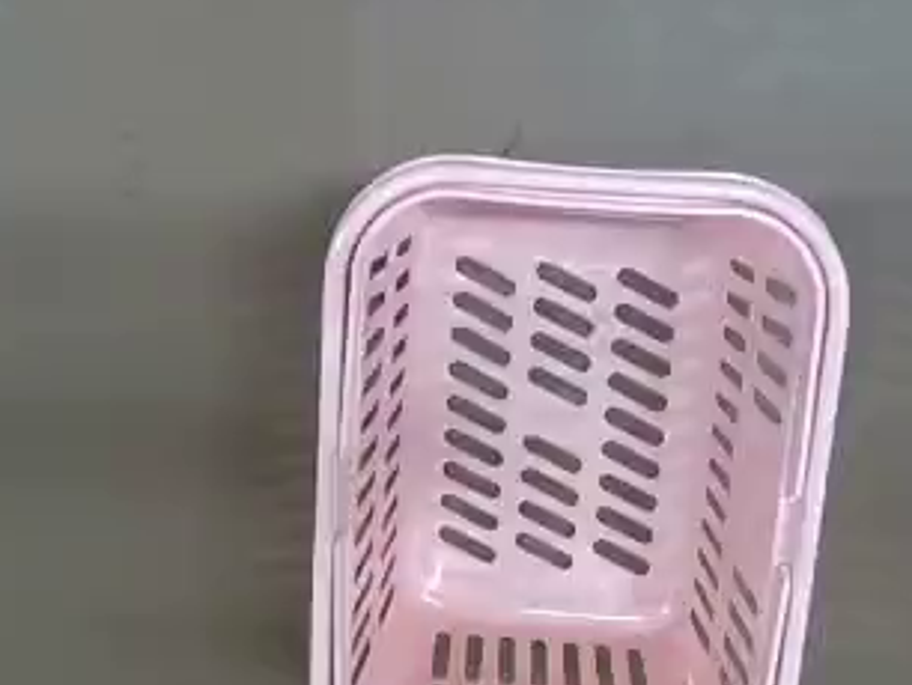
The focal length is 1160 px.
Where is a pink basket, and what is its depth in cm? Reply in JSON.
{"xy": [579, 382], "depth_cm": 59.7}
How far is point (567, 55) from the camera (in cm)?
56.4
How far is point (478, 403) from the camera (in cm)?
60.3
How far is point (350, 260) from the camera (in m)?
0.441
